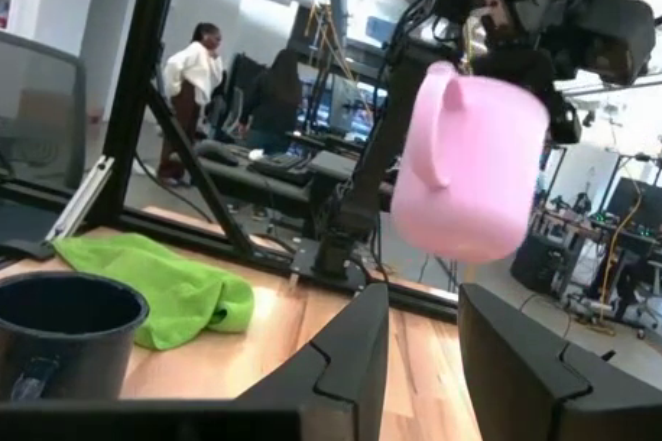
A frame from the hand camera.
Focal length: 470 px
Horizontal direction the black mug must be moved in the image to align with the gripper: right.
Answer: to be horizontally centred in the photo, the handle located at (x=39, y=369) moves right.
